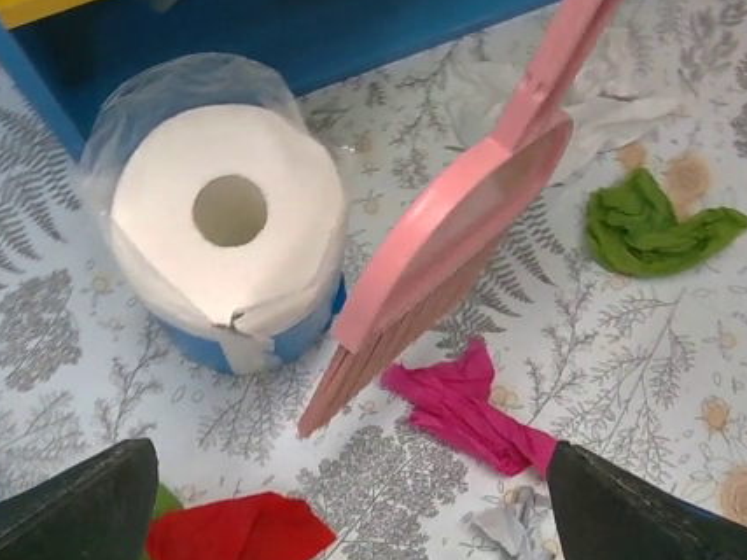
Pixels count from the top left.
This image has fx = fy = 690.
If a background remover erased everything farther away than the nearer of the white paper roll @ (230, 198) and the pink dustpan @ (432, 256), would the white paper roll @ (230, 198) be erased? yes
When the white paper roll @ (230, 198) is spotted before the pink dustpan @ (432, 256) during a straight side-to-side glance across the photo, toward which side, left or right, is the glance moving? right
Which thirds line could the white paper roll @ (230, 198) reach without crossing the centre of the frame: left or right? left
